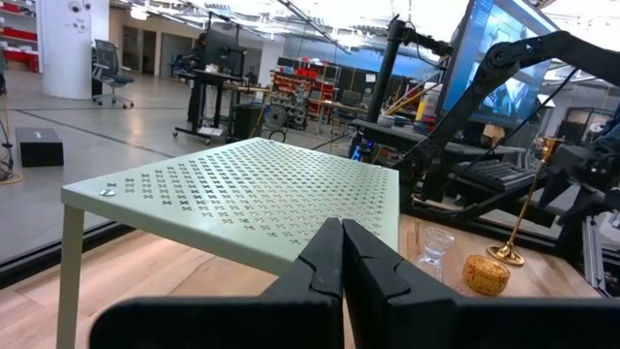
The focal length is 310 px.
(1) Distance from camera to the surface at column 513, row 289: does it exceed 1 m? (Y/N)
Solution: N
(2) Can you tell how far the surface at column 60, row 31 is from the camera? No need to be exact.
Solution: 3.9 m
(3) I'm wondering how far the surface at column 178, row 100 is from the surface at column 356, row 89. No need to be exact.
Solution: 2.7 m
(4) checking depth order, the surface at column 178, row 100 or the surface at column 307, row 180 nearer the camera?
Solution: the surface at column 307, row 180
